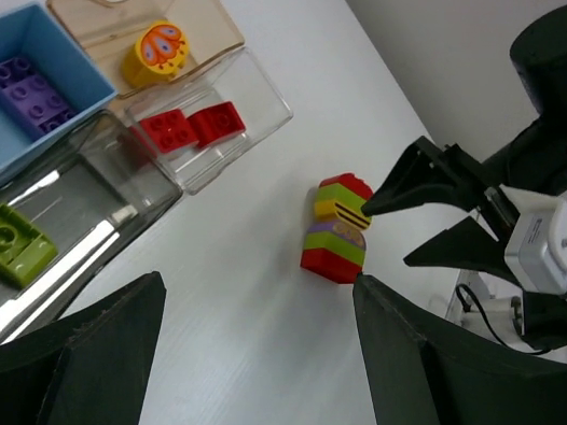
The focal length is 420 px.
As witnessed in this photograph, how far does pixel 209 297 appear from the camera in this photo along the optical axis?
0.37 meters

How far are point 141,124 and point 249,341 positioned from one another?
0.21m

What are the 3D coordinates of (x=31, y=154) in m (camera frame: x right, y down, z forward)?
(-0.152, -0.035, 0.252)

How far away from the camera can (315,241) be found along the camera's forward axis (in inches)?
17.87

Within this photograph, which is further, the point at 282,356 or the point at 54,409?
the point at 282,356

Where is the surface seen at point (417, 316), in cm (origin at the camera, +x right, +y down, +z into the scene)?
(3.2, 2.5, 10.0)

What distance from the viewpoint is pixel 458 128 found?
2.592 feet

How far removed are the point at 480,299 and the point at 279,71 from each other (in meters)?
0.45

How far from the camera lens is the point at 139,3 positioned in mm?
380

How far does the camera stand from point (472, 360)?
7.0 cm

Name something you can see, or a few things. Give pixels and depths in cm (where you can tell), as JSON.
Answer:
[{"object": "peach bin", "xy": [196, 15], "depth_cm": 41.9}, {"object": "clear bin", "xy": [250, 90]}, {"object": "blue bin", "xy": [88, 69], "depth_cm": 28.8}, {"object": "dark grey bin", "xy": [88, 203], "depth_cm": 32.7}, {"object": "lime brick", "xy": [8, 241], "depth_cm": 26.7}]

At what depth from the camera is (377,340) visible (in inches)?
4.52

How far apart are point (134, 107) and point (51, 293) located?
14.8 centimetres

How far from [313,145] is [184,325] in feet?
0.93

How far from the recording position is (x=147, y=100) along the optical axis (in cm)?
33.3

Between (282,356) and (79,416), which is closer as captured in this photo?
(79,416)

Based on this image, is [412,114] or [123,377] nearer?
[123,377]

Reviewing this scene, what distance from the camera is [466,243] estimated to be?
388mm
